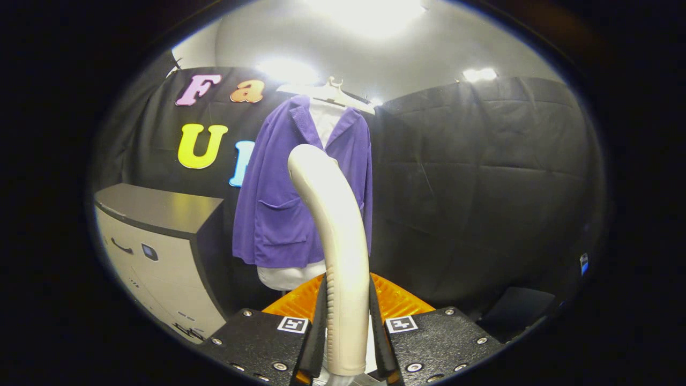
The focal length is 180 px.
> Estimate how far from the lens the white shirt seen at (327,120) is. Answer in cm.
50.5 centimetres.
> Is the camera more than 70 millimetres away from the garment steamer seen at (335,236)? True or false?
True.
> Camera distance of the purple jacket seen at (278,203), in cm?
41.9 centimetres.
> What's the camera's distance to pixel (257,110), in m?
0.717 metres.
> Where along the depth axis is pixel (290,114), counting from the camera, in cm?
42.5 centimetres.
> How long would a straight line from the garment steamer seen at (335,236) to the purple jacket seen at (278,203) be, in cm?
34.4 centimetres.
